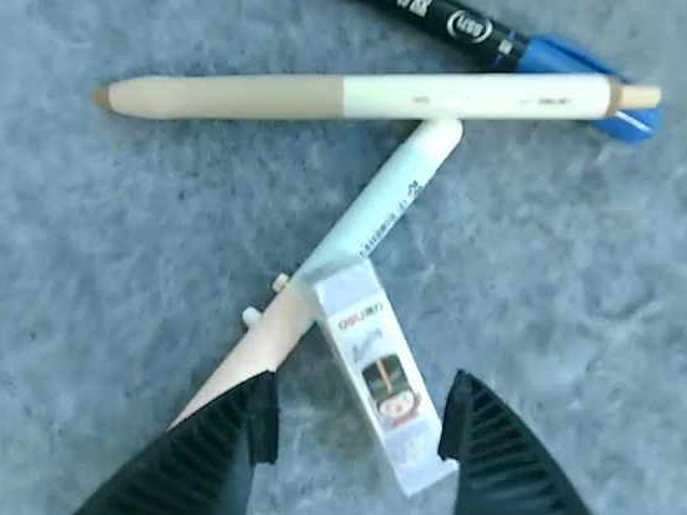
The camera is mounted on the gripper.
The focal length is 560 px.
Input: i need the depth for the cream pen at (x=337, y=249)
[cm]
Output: 14.7 cm
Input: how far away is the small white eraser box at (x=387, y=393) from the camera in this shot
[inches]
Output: 5.5 in
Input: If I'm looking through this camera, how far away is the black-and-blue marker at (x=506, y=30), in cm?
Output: 14.8 cm
